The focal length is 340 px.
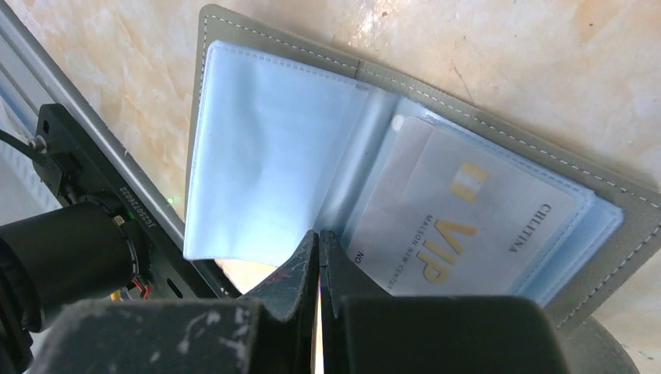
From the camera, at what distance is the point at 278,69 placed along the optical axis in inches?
4.64

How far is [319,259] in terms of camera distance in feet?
0.359

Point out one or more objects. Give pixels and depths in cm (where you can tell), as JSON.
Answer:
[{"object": "card holder", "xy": [234, 47]}, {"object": "pale credit card", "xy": [460, 226], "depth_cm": 11.3}]

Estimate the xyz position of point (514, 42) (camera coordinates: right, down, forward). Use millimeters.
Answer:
(54, -43, 99)

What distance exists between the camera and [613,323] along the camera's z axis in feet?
0.356

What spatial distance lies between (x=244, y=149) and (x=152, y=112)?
92mm

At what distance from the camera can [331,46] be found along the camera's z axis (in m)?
0.126

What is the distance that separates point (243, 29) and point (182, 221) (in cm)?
12.4

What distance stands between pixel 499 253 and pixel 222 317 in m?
0.101

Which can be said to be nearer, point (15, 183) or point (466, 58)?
point (466, 58)

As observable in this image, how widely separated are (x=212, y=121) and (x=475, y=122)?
0.091 metres

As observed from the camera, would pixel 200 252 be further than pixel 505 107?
Yes

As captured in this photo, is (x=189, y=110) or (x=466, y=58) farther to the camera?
(x=189, y=110)

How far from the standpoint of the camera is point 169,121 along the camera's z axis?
183 mm

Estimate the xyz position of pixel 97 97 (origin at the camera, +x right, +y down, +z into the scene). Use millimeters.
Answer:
(-146, -58, 209)

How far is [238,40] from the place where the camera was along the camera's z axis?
13.8cm

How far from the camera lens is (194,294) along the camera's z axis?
20.2cm

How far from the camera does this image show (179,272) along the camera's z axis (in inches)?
8.07
